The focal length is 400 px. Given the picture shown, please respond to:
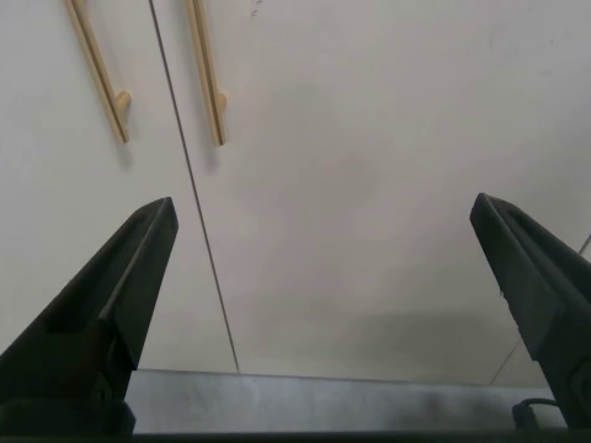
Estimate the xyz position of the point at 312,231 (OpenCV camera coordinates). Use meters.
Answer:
(0.016, 0.010, 0.395)

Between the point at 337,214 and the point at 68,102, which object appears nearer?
the point at 68,102

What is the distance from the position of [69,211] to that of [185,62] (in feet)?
0.682

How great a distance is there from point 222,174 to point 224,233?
0.076m

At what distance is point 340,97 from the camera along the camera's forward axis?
0.291m

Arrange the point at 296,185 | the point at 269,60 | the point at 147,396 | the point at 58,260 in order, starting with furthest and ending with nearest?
the point at 147,396, the point at 58,260, the point at 296,185, the point at 269,60

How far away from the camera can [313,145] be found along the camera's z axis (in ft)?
1.054

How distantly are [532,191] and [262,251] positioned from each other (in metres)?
0.261

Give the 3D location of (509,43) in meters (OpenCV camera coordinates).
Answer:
(0.140, -0.117, 0.259)

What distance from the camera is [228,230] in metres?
0.397

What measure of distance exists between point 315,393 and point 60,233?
1.796 ft

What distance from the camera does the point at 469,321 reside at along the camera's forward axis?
505mm

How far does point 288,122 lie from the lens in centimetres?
30.7

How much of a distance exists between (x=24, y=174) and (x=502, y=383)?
2.372ft

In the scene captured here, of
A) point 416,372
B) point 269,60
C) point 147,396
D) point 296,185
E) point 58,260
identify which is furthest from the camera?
point 147,396

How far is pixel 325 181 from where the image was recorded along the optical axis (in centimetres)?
34.8

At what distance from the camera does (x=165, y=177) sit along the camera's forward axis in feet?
1.151

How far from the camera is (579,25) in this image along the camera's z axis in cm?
24.9

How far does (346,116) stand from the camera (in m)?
0.301

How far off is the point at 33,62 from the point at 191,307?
320 mm

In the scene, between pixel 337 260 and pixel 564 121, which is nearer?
pixel 564 121

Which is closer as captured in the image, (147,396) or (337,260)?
(337,260)

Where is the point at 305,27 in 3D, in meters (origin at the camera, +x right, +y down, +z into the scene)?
(0.006, -0.125, 0.257)
